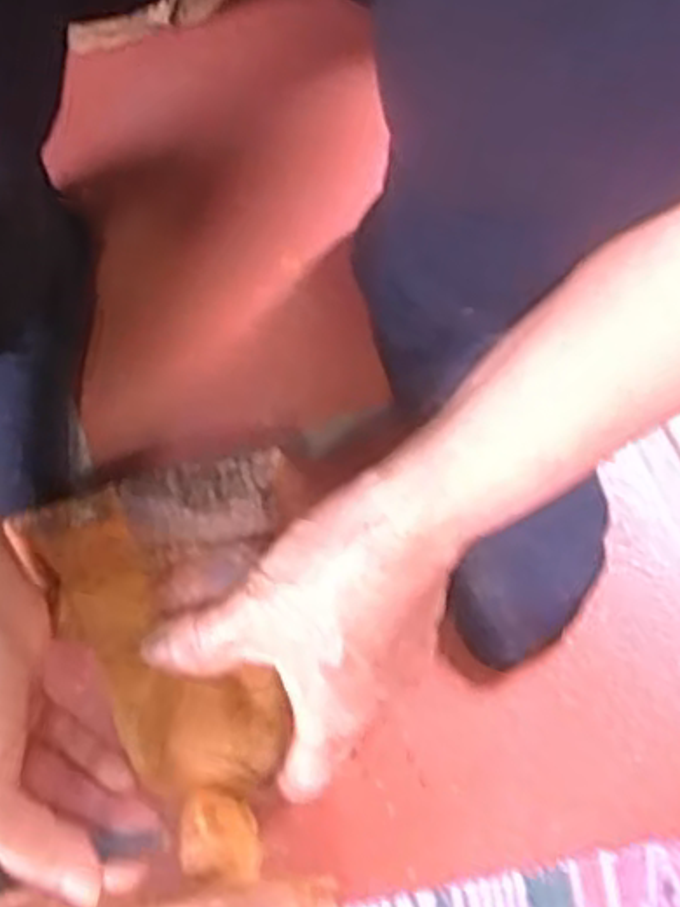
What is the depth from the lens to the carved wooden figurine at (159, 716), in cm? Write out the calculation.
Edge pixels: (178, 465), (197, 877)
Physical span across the view: about 15.5 cm
Apparent span = sqrt((197 - 178)^2 + (877 - 465)^2) = 412 px
Focal length: about 1110 px
Distance = focal length * physical span / apparent span = 1110 * 15.5 / 412 = 41.8 cm
